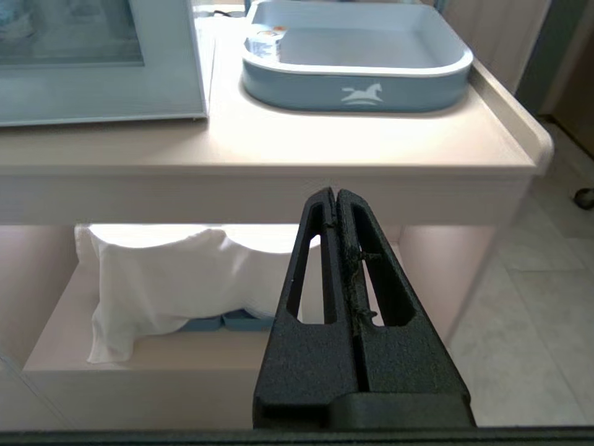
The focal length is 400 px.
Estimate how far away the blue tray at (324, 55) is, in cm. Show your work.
Actual size: about 31.6 cm
Endpoints: (242, 54), (472, 58)
Apparent size = sqrt((472 - 242)^2 + (58 - 54)^2) = 230 px
Distance from the camera = focal length * actual size / apparent size = 400 * 31.6 / 230 = 55.0 cm
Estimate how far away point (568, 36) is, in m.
2.05
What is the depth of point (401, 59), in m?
0.69
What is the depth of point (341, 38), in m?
0.76
